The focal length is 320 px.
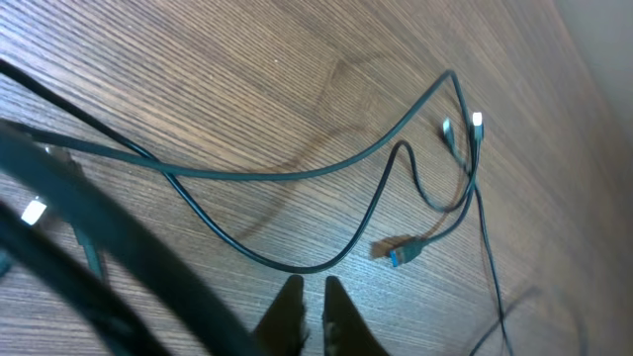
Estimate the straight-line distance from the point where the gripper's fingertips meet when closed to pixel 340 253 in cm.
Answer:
12.4

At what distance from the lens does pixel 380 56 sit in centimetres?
23.7

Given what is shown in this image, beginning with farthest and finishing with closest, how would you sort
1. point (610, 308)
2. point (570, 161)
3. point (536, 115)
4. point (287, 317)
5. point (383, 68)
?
point (610, 308) → point (570, 161) → point (536, 115) → point (383, 68) → point (287, 317)

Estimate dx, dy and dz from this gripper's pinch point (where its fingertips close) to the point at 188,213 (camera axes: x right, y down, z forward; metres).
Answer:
(-0.064, -0.016, 0.066)

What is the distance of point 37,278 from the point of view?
12.8 cm

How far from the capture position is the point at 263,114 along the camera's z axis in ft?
0.605

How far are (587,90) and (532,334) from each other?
37.6cm

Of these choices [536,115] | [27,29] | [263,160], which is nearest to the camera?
[27,29]

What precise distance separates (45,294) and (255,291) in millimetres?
94

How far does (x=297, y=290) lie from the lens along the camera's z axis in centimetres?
8.2

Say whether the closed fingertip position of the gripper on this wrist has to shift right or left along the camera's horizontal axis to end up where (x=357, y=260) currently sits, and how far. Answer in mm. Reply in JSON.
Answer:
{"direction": "right", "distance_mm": 29}

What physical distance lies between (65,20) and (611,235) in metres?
0.788

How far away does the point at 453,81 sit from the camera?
28.9 cm

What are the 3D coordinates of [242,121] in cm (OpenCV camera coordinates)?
(-4.1, -3.2, 17.7)

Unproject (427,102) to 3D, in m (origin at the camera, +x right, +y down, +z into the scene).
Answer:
(0.093, -0.064, 0.268)

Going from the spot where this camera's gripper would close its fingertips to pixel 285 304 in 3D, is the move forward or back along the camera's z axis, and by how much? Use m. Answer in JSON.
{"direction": "back", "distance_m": 0.022}

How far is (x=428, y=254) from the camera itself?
0.272m

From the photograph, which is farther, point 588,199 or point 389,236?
point 588,199

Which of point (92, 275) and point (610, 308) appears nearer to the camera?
point (92, 275)

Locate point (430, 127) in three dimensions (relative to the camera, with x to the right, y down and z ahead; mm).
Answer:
(96, -44, 272)

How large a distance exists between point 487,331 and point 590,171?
35.5cm

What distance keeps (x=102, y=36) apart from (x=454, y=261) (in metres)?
0.303

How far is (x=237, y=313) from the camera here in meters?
0.177

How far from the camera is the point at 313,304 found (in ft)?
0.673

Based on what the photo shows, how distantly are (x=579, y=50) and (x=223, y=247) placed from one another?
1.873 ft

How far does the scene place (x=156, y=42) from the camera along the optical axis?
0.499 feet

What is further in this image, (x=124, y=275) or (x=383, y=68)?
(x=383, y=68)
